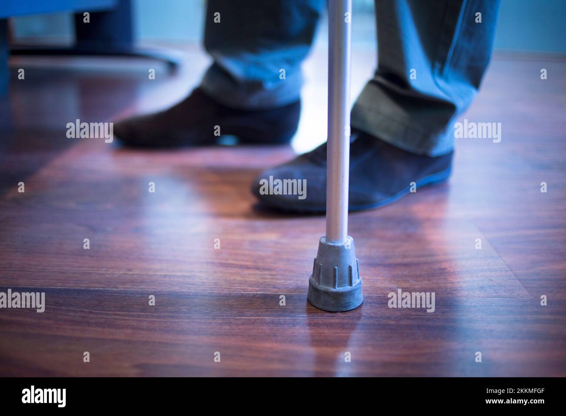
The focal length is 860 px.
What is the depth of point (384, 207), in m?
1.070
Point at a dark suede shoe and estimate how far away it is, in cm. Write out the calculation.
Position in the image: (365, 176)
Endpoints: (252, 189), (450, 164)
Size in the image = √((450 - 252)² + (189 - 164)²) = 200 px
Actual size ≈ 24.9 cm
Distance = focal length × actual size / size in the image = 860 × 24.9 / 200 = 107.1 cm
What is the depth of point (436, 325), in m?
0.816
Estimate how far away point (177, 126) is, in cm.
132.9
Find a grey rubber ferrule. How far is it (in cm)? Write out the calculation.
Position in the image: (335, 277)
Endpoints: (334, 311), (336, 243)
Size in the image = √((336 - 334)² + (311 - 243)²) = 68 px
Actual size ≈ 6.5 cm
Distance = focal length × actual size / size in the image = 860 × 6.5 / 68 = 82.2 cm
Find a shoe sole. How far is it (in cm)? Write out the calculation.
Position in the image: (362, 206)
Endpoints: (262, 201), (447, 178)
Size in the image = √((447 - 262)² + (201 - 178)²) = 186 px
Actual size ≈ 23.3 cm
Distance = focal length × actual size / size in the image = 860 × 23.3 / 186 = 107.7 cm
